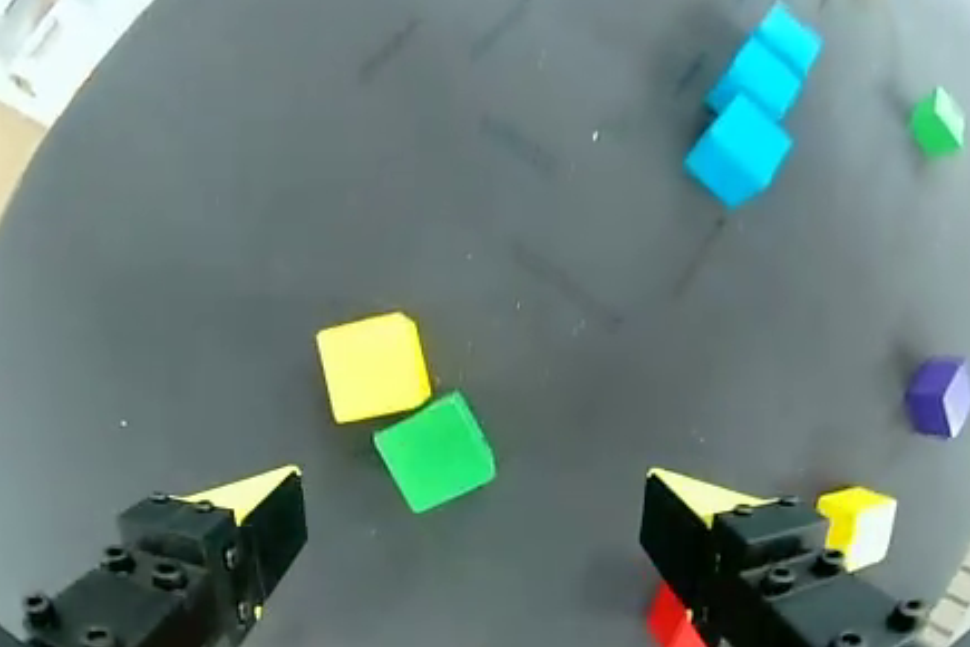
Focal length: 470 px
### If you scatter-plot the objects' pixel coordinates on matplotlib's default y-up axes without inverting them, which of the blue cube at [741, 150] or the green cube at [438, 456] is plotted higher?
the green cube

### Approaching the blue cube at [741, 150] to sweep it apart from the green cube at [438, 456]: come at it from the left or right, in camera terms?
left

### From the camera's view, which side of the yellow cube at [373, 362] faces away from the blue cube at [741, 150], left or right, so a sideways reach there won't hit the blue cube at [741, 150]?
left

